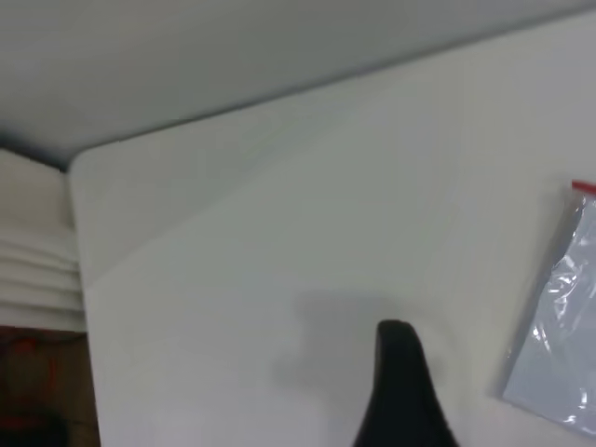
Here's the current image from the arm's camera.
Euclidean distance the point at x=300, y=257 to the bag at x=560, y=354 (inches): 11.0
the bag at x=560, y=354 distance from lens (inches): 22.4
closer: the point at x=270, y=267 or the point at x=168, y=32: point at x=168, y=32
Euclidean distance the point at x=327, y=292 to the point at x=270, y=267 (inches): 2.8
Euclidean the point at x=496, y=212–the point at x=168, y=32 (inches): 14.8
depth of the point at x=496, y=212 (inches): 23.9
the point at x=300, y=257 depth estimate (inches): 24.9
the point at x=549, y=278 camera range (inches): 22.6
